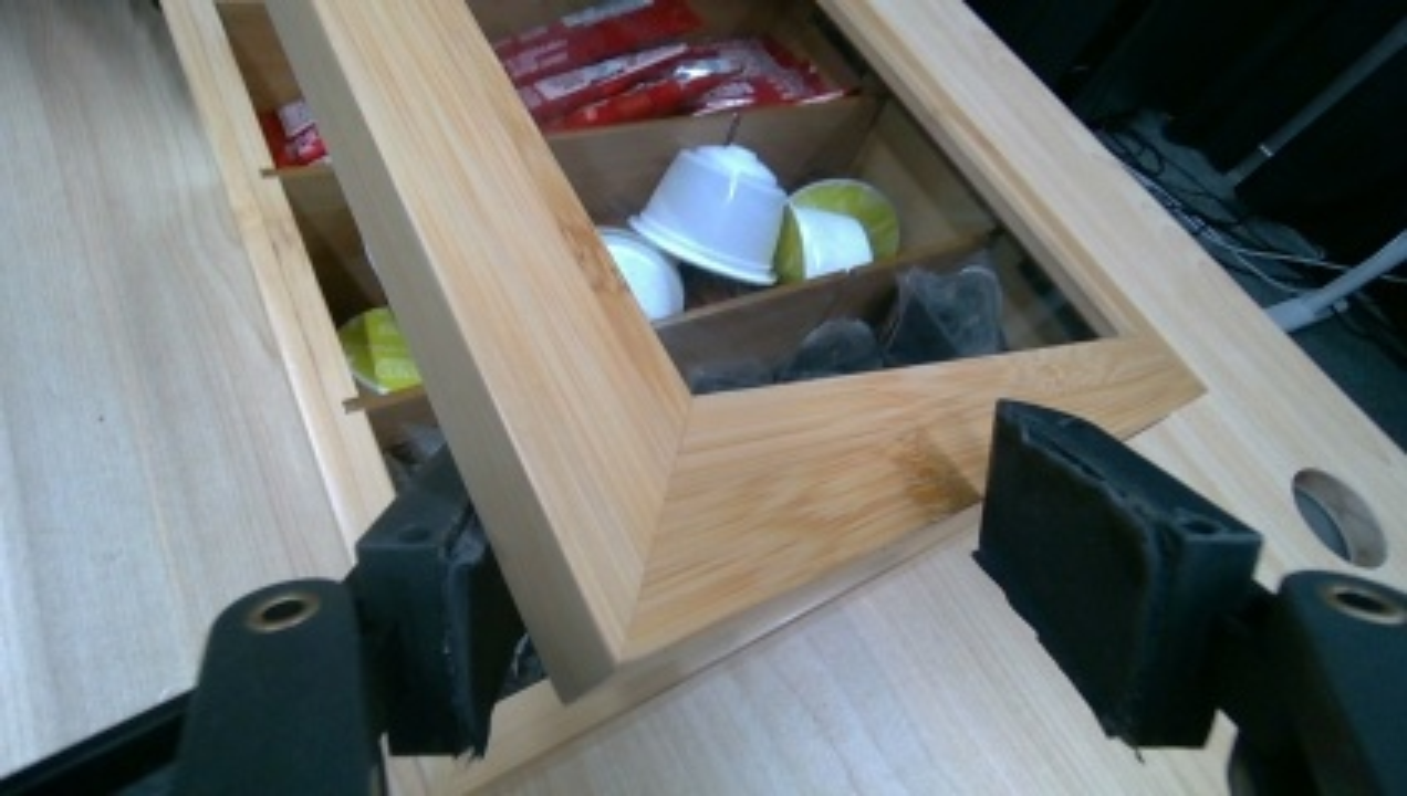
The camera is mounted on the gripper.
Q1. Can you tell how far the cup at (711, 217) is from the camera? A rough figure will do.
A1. approx. 9 inches

